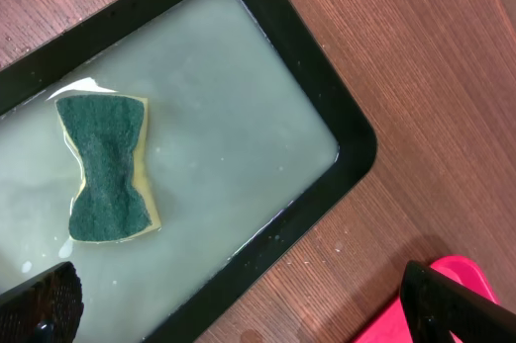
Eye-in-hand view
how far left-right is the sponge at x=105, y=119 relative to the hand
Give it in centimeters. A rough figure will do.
Just about 8 centimeters to the left.

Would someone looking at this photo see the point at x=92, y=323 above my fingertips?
No.

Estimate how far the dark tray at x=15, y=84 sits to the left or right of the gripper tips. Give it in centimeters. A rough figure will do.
My estimate is 13 centimeters to the left.

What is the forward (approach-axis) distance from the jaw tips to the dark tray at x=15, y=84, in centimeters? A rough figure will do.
The dark tray at x=15, y=84 is 11 centimeters ahead.

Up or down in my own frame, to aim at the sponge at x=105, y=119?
Up, toward the sponge at x=105, y=119.

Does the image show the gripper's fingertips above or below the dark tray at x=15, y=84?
In the image, the gripper's fingertips are below the dark tray at x=15, y=84.

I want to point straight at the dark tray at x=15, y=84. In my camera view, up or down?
Needs to go up.

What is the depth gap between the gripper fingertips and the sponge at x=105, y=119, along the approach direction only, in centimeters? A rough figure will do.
Estimated 11 centimeters.

